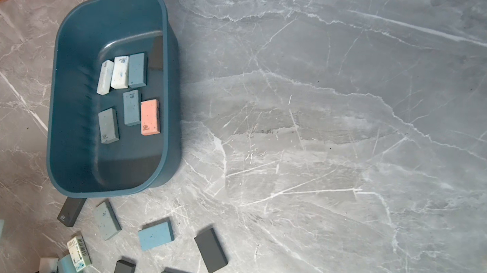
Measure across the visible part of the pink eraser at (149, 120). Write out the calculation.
Actual size ≈ 4.7 cm
Edges: (149, 100), (150, 134)
Size in pixels = √((150 - 149)² + (134 - 100)²) = 34 px
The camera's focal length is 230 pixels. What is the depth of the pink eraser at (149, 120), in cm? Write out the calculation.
Depth = focal length · actual size / size in pixels = 230 · 4.7 / 34 = 31.8 cm
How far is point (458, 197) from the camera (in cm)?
23.6
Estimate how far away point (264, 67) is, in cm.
30.4
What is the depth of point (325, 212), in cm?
26.3
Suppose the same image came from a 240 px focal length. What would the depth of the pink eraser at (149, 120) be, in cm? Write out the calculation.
Depth = focal length · actual size / size in pixels = 240 · 4.7 / 34 = 33.2 cm
